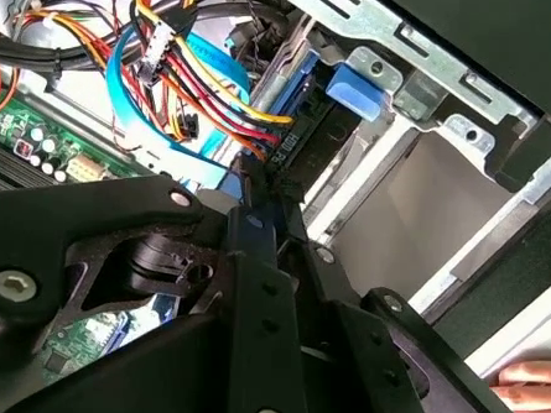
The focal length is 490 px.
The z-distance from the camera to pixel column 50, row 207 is 85 mm.
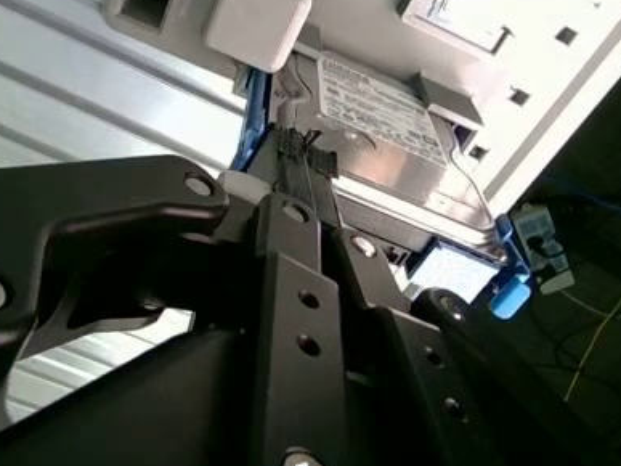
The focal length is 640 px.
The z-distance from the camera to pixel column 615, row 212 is 1354 mm.
